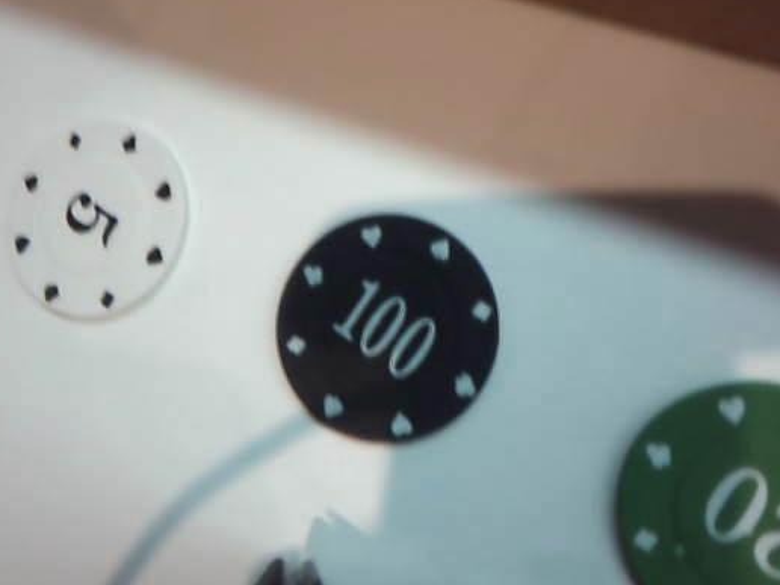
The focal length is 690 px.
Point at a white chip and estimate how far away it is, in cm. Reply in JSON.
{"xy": [97, 224], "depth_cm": 13.4}
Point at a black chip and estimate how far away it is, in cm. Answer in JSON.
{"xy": [389, 315], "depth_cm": 11.8}
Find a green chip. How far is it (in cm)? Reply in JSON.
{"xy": [726, 478], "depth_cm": 10.1}
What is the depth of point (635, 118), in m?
0.11
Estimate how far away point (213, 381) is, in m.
0.13
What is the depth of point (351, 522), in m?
0.12
